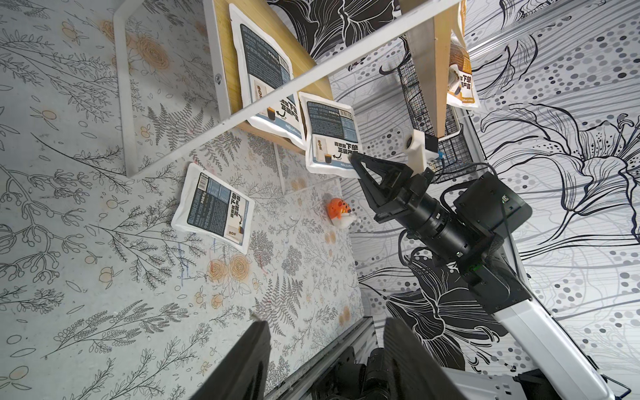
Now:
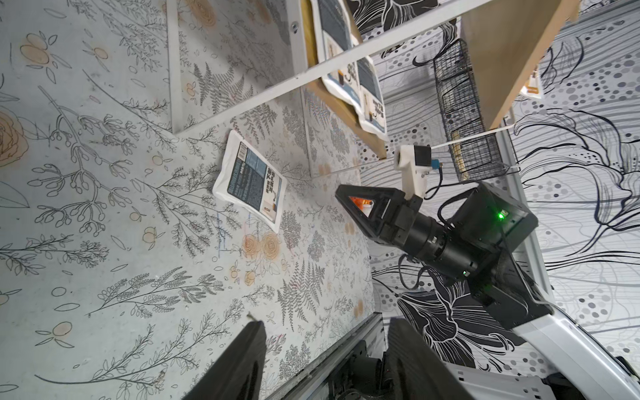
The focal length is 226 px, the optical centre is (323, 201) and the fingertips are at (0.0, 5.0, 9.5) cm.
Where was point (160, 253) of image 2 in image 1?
[118, 290]
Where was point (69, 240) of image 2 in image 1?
[22, 291]
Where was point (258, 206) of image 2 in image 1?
[222, 232]
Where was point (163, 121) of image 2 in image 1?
[117, 166]
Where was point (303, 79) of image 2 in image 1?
[229, 124]
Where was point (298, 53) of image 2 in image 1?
[222, 101]
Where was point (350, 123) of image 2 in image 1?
[296, 149]
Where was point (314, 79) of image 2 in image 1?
[239, 123]
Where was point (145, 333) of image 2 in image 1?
[105, 367]
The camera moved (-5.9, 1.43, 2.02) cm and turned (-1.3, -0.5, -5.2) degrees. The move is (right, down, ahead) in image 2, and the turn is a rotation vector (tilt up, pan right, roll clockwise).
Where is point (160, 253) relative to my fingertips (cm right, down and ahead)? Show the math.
In image 1: (118, 290)
Lens distortion: small
Without the rotation = (118, 290) rotated by (1.3, 0.5, 5.2) degrees = (116, 265)
Disparity in x = 116 - 160 = -44 px
Pixels from centre = 116 - 323 = -207 px
Depth = (focal length * move right - pixels from centre * move ahead) / disparity = (226 * (-5.9) - (-207) * 2.02) / (-44) = (-1333.4 - (-418.14)) / (-44) = -915.26 / (-44) = 20.8 cm
Right of the camera: about -15.1 cm
Down from the camera: about 4.5 cm
From the fingertips = (right, down, depth) - fingertips = (-15.1, 4.5, 20.8) - (0.0, 5.0, 9.5) = (-15.1, -0.5, 11.3) cm
If I closed now, would that point be between the fingertips? no
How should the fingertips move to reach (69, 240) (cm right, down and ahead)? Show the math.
In image 1: (22, 291)
Lens distortion: small
Without the rotation = (22, 291) rotated by (1.3, 0.5, 5.2) degrees = (23, 257)
Disparity in x = 23 - 69 = -46 px
Pixels from centre = 23 - 323 = -300 px
Depth = (focal length * move right - pixels from centre * move ahead) / disparity = (226 * (-5.9) - (-300) * 2.02) / (-46) = (-1333.4 - (-606)) / (-46) = -727.4 / (-46) = 15.8 cm
Right of the camera: about -17.9 cm
Down from the camera: about 2.6 cm
From the fingertips = (right, down, depth) - fingertips = (-17.9, 2.6, 15.8) - (0.0, 5.0, 9.5) = (-17.9, -2.4, 6.3) cm
If I closed now, would that point be between the fingertips? no
